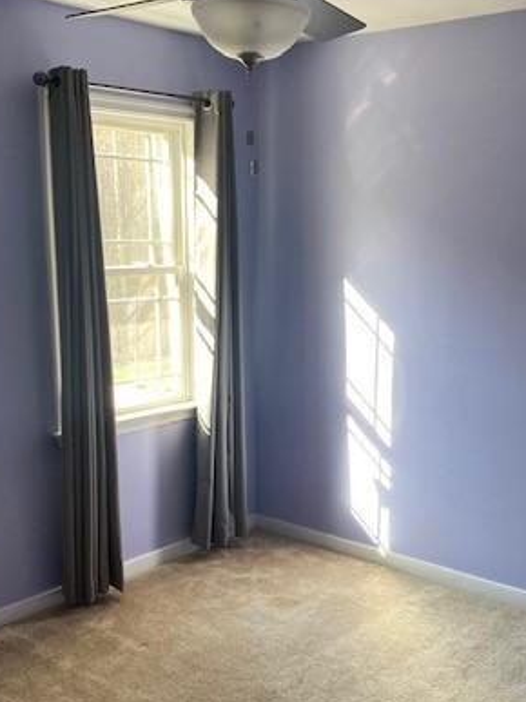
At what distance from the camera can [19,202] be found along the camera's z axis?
11.6ft

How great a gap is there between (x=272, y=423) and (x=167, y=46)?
1.88 m

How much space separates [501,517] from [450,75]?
189 cm

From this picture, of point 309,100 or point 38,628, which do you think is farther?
point 309,100

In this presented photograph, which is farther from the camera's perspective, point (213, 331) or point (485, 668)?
point (213, 331)

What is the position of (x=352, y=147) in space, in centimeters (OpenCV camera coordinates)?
(41, -93, 412)

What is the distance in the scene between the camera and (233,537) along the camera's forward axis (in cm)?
449

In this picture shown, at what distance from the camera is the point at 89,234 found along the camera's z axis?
3588 mm

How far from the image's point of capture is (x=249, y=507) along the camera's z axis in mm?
4696

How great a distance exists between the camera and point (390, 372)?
13.4ft

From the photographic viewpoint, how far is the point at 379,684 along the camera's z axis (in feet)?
10.1

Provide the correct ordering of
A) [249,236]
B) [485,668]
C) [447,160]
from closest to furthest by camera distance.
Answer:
1. [485,668]
2. [447,160]
3. [249,236]

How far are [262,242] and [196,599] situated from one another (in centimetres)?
181

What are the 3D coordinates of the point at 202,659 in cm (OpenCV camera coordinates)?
(-23, 117, 327)

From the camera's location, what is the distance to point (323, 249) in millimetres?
4279

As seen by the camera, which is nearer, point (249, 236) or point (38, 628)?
point (38, 628)

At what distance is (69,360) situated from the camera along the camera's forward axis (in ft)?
11.9

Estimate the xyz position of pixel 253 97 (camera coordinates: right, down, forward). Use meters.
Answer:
(-0.05, -1.24, 4.46)

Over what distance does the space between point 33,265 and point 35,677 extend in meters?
1.59

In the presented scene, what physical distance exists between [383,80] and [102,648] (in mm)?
2682

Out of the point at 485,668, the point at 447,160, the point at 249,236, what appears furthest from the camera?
the point at 249,236

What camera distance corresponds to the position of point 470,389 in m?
3.82

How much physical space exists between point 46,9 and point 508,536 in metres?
2.85
